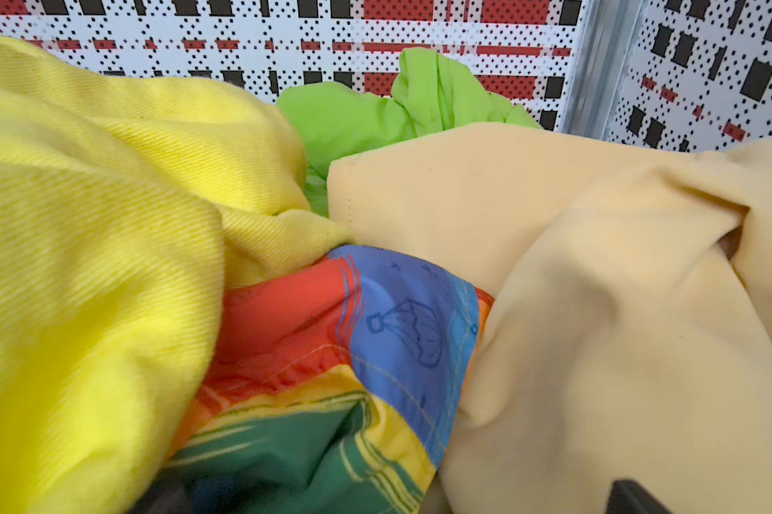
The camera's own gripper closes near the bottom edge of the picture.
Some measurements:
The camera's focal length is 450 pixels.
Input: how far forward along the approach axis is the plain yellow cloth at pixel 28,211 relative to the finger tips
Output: 0.011 meters.
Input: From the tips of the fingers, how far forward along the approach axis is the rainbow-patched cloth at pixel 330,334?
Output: 0.050 meters.
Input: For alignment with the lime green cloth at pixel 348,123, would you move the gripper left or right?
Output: Left.
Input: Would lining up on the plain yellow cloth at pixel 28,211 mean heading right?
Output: No.
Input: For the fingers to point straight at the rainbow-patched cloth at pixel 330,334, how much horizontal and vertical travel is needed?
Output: 0.019 meters left, 0.007 meters up.
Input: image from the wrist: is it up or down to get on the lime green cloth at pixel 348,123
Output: Up.
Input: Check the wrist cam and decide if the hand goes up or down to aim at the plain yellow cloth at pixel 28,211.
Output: Up.
